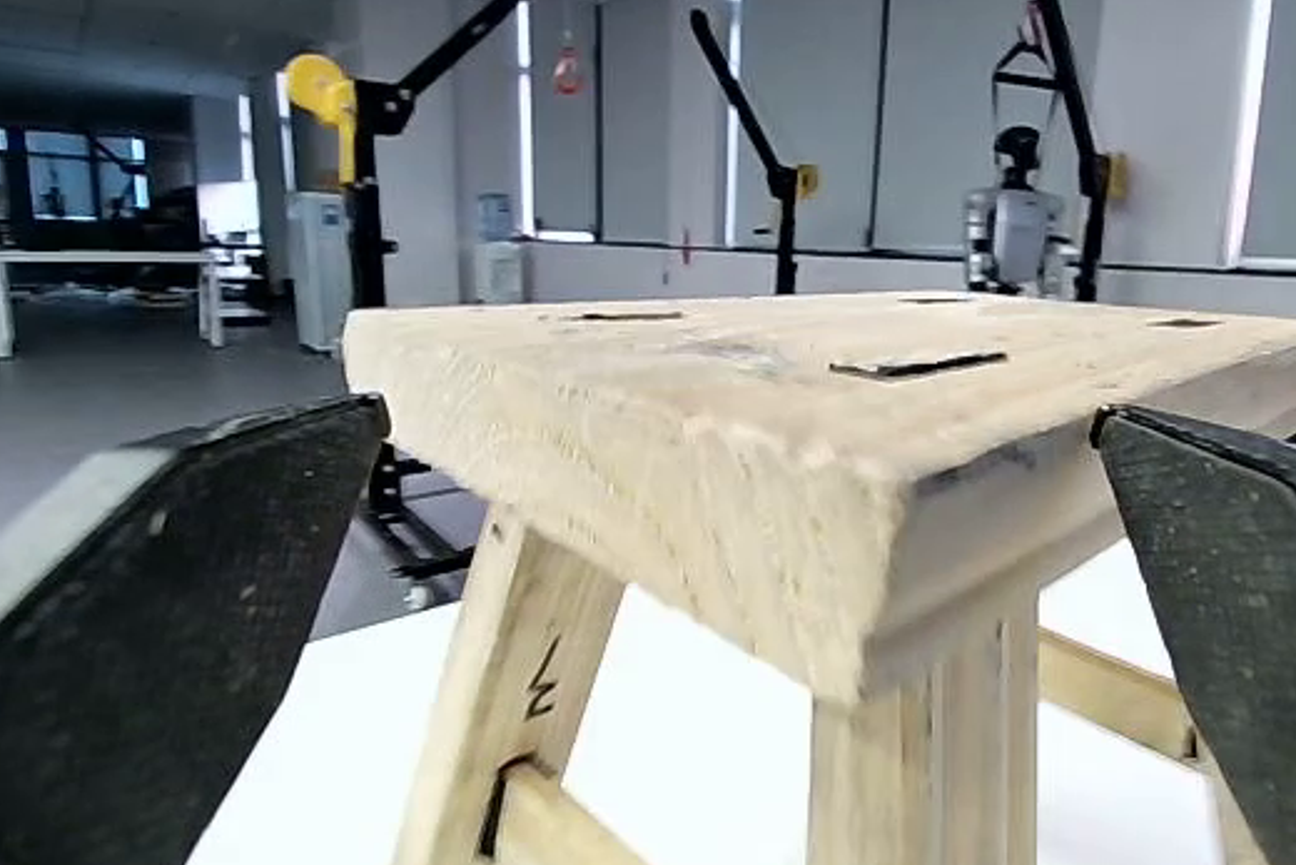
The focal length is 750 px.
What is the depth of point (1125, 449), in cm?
8.7
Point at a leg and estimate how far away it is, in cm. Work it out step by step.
Position in the image: (539, 609)
Endpoints: (434, 706), (569, 745)
Apparent size = √((569 - 434)² + (745 - 706)²) = 141 px
Actual size ≈ 2.8 cm
Depth = focal length × actual size / apparent size = 750 × 2.8 / 141 = 14.9 cm
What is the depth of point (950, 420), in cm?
9.4
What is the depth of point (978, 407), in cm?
10.1
